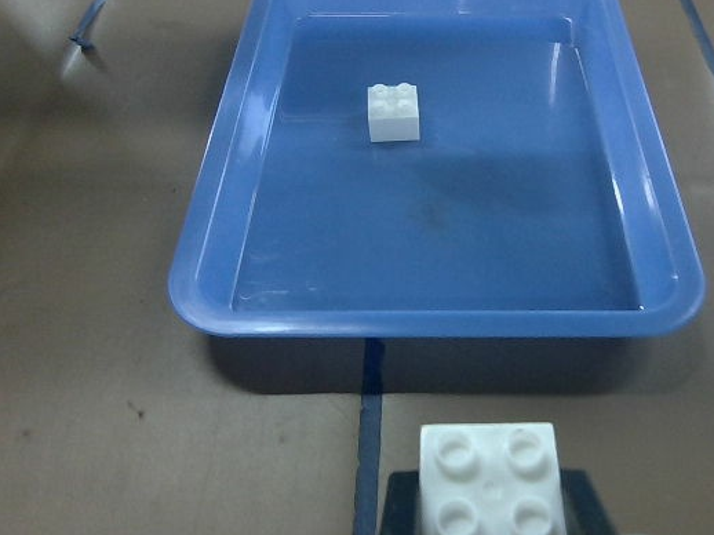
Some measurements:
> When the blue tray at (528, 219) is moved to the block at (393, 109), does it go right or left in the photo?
left
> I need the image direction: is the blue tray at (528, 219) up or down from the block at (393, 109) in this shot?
down
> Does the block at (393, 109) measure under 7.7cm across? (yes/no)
Yes
